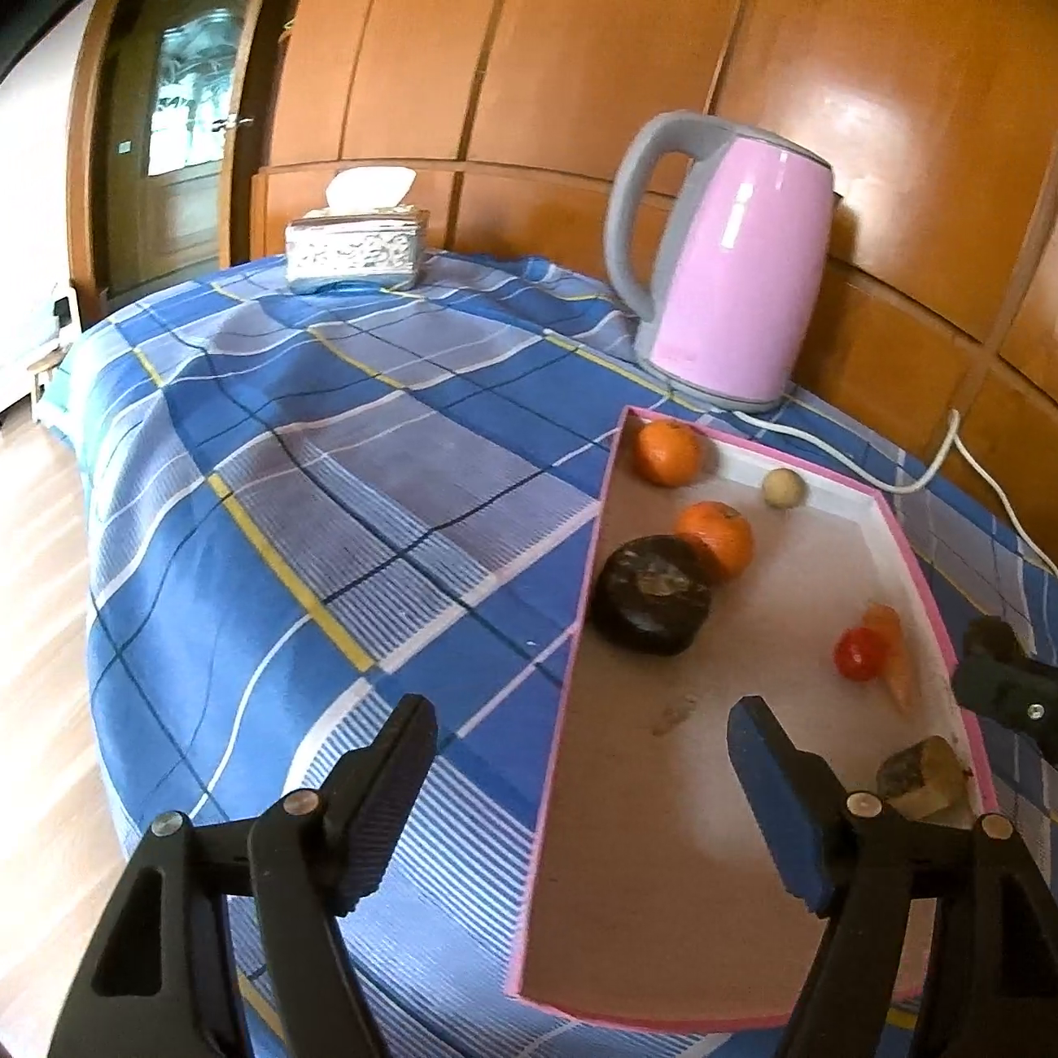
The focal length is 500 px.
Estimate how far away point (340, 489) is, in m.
0.236
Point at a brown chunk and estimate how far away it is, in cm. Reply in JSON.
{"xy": [921, 778], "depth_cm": 15.1}
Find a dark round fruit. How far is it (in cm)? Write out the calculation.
Position in the image: (652, 593)
Edges: (594, 582), (711, 603)
Apparent size = √((711 - 594)² + (603 - 582)²) = 119 px
Real size ≈ 4.7 cm
Depth = focal length · real size / apparent size = 500 · 4.7 / 119 = 19.7 cm
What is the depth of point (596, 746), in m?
0.168
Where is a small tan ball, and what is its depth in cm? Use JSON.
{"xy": [784, 489], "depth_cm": 29.4}
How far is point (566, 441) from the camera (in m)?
0.315
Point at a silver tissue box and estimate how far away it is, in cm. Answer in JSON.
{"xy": [355, 244], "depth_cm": 45.5}
